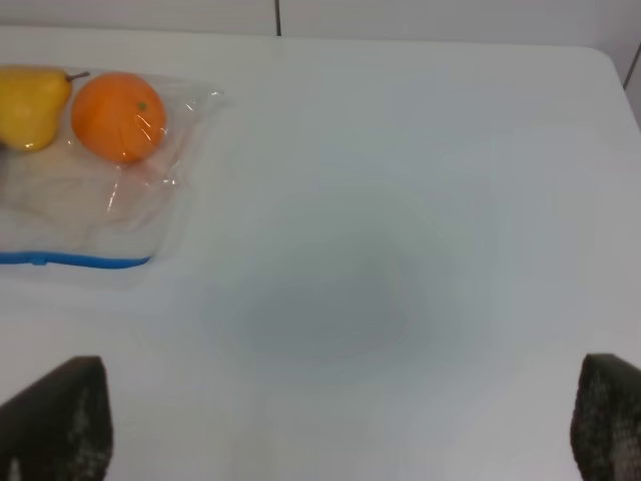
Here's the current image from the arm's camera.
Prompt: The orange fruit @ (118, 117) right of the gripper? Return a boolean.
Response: False

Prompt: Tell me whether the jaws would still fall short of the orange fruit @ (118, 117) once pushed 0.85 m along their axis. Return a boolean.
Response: False

